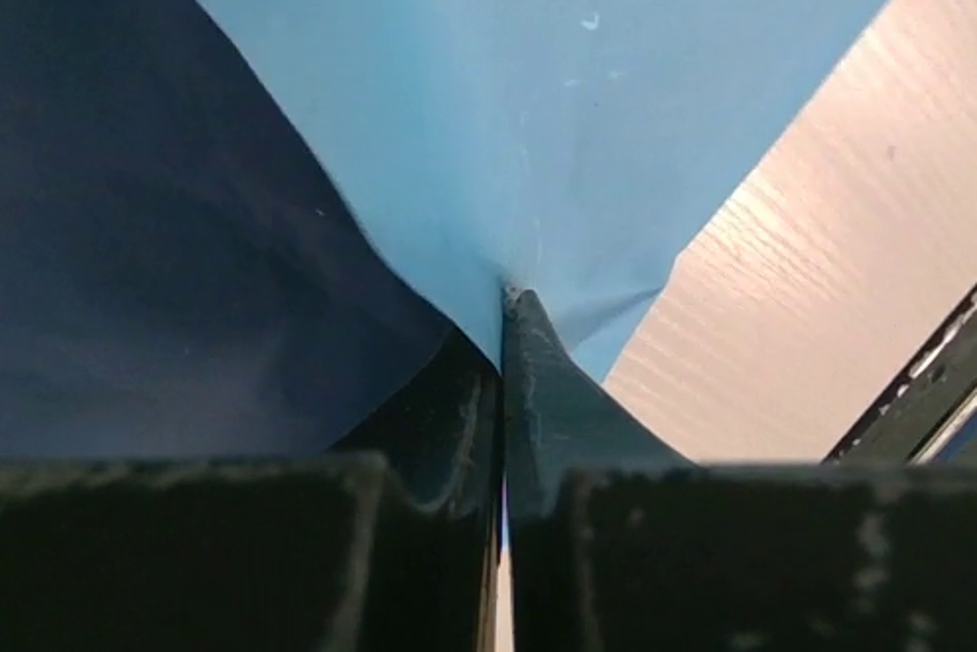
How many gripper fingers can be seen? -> There are two gripper fingers.
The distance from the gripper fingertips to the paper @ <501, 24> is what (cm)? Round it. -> Around 5 centimetres
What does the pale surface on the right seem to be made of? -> Wood, or something with a wood-grain finish
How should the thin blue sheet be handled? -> Gently, to avoid creasing or tearing it.
